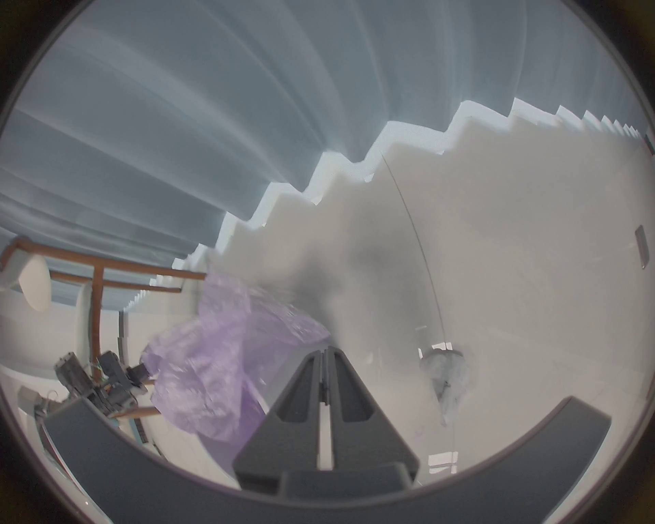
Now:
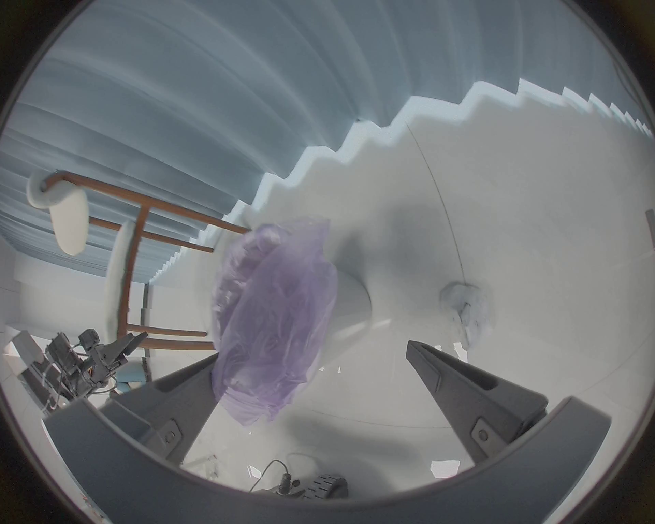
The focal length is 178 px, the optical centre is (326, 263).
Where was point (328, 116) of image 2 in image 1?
[289, 154]
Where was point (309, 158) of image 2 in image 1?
[273, 196]
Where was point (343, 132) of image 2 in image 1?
[309, 169]
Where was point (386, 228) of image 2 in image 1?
[361, 291]
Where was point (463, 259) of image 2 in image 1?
[446, 328]
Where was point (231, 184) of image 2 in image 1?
[189, 228]
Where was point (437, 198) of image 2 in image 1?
[419, 255]
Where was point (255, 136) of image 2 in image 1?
[207, 180]
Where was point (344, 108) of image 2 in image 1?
[308, 143]
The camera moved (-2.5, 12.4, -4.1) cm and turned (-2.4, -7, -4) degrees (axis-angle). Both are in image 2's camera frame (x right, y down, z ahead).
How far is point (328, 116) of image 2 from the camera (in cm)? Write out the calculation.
In image 1: (289, 154)
Lens distortion: too large to triangulate
Depth by eye ~ 36.9 cm
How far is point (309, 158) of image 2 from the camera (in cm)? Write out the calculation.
In image 1: (273, 196)
Lens distortion: too large to triangulate
Depth by eye ~ 54.1 cm
